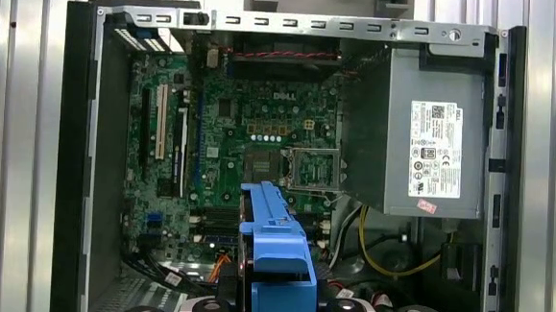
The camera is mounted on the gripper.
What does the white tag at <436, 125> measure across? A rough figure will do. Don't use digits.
forty-two millimetres
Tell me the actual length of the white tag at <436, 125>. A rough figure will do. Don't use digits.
seventy-seven millimetres
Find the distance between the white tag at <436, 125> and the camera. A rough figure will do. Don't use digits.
three hundred nine millimetres
